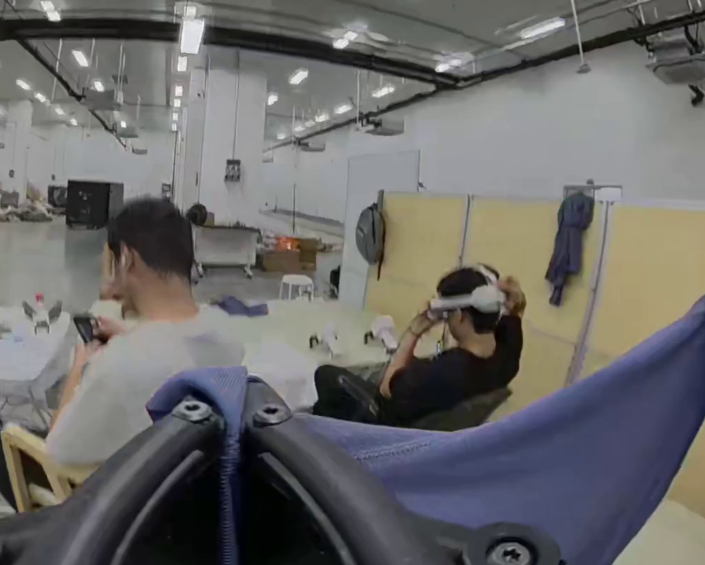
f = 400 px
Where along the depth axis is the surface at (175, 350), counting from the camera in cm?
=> 70 centimeters.
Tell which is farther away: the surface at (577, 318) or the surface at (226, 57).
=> The surface at (226, 57).
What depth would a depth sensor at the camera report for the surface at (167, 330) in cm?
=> 71 centimeters.
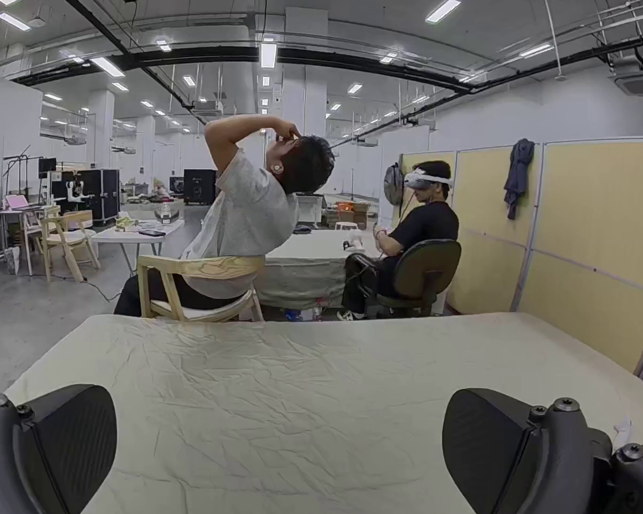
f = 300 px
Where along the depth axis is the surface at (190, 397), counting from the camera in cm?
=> 66 centimeters.
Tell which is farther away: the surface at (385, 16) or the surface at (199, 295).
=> The surface at (385, 16).
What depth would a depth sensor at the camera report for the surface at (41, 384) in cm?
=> 52 centimeters.
